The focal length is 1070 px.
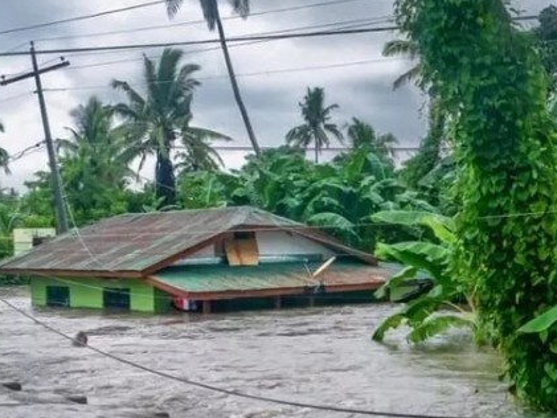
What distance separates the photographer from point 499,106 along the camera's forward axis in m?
12.0

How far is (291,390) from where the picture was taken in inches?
623

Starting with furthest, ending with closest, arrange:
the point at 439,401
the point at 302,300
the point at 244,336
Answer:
1. the point at 302,300
2. the point at 244,336
3. the point at 439,401

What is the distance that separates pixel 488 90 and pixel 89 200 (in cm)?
3369

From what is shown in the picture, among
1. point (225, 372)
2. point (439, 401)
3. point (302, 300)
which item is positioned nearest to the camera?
point (439, 401)

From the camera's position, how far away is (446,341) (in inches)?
856

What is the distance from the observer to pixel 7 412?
1418 centimetres

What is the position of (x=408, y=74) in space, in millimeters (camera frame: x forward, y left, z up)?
(38288, -4658, 4820)

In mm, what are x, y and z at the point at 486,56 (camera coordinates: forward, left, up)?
(12116, -2368, 1742)

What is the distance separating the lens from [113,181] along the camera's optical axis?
45.9 m

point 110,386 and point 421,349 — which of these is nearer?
point 110,386

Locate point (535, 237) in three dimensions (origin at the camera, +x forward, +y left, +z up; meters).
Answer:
(12.04, -2.93, -0.32)

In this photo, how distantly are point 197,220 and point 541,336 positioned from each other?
2184cm

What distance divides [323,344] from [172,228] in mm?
12479

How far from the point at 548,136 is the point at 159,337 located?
43.6 feet

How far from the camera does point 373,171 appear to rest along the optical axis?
4021 cm

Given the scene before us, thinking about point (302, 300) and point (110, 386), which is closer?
point (110, 386)

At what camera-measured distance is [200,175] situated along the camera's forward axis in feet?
144

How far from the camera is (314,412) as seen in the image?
1388 centimetres

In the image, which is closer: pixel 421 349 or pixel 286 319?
pixel 421 349

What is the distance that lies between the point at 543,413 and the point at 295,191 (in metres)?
26.2

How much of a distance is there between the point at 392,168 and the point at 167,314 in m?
15.4

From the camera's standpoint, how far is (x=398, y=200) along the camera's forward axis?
36.0 m
